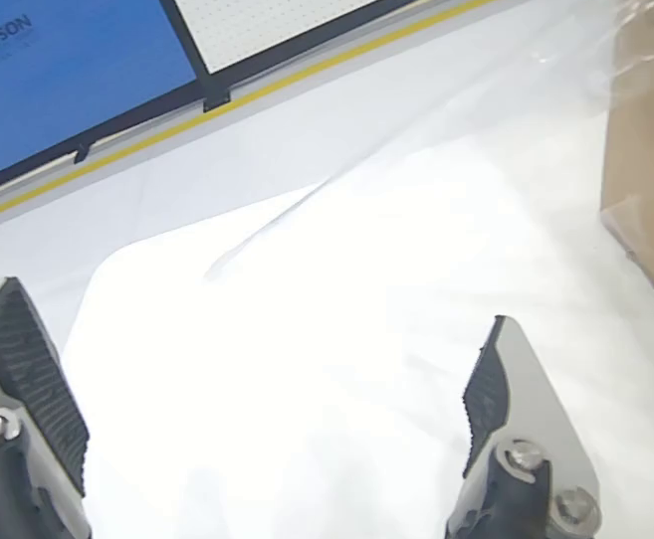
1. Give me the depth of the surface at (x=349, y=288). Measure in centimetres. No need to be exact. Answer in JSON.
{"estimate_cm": 27}
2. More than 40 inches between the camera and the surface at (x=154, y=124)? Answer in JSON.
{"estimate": true}
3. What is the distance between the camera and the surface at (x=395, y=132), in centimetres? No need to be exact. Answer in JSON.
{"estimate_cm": 148}
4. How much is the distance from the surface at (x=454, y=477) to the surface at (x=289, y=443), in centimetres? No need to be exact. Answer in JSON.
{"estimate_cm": 7}
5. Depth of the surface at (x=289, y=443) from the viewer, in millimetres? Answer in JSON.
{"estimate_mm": 212}
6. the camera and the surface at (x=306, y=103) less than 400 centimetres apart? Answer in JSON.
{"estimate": true}
